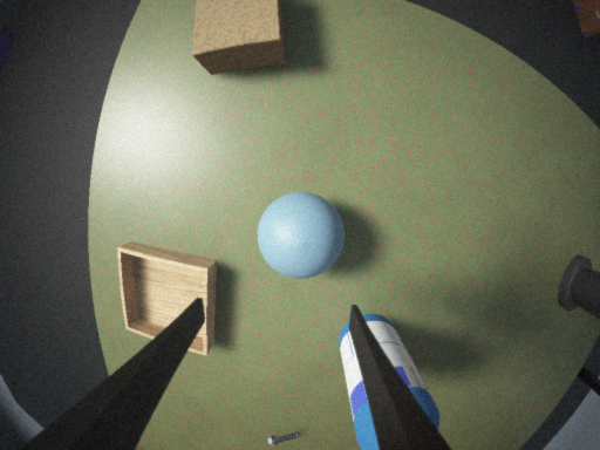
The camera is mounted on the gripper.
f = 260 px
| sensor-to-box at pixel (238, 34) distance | 158 mm. |
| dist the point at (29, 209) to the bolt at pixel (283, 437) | 1932 mm. |
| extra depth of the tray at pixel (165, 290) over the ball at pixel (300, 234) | 78 mm. |
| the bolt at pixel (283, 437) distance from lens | 272 mm. |
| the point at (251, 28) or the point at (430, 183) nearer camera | The point at (251, 28). |
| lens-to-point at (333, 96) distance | 209 mm. |
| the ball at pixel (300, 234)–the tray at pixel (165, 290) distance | 176 mm. |
